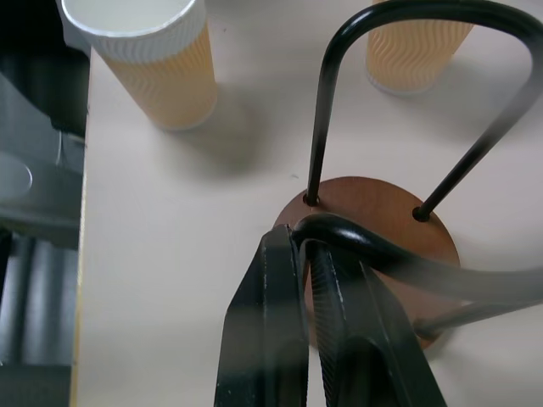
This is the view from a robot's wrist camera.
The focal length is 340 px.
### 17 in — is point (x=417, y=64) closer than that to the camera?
yes

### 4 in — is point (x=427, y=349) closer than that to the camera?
no

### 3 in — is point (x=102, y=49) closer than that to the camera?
no

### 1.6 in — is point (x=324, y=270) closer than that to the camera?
no

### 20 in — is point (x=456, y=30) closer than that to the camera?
yes

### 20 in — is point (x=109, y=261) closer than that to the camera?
yes

